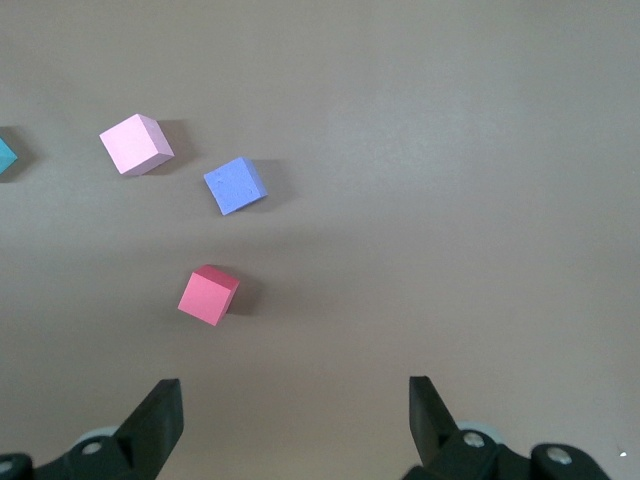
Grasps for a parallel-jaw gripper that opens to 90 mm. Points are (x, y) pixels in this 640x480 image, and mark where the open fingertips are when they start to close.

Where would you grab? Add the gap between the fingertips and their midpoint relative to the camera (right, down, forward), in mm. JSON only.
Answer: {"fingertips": [[125, 118], [154, 174]], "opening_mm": 88, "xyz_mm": [-261, -136, 550]}

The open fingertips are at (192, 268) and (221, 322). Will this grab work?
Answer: Yes

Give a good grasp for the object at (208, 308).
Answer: [[186, 282], [235, 305]]

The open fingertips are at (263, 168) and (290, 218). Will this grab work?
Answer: No

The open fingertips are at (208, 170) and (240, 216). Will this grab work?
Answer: Yes

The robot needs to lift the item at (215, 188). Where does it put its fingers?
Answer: [[236, 155], [237, 217]]

